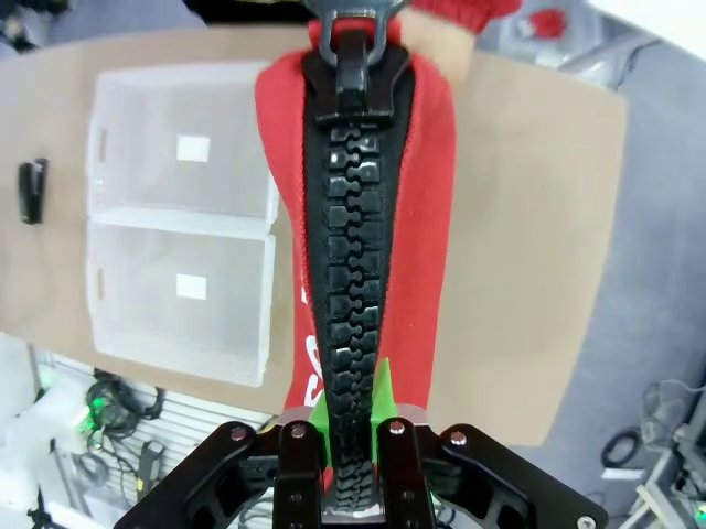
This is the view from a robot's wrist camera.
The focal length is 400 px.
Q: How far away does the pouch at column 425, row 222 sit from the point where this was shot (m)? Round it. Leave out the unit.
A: 0.14
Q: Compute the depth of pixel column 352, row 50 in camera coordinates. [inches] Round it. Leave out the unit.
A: 4
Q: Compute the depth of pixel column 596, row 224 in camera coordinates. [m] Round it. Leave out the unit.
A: 0.52
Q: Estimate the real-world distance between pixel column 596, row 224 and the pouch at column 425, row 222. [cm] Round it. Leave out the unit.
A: 52
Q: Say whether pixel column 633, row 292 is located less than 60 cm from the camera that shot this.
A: no
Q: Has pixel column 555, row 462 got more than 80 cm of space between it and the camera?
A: yes
